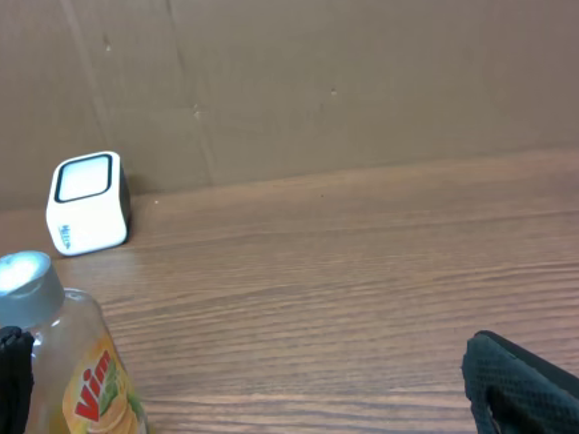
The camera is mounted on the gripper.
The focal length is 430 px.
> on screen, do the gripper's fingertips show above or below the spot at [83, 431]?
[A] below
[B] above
B
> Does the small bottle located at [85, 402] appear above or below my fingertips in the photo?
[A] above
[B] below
B
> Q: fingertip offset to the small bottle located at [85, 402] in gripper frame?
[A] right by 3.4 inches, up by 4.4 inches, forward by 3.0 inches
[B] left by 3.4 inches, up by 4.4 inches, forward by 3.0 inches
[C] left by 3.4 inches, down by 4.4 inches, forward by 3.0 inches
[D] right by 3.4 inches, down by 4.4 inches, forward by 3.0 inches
C
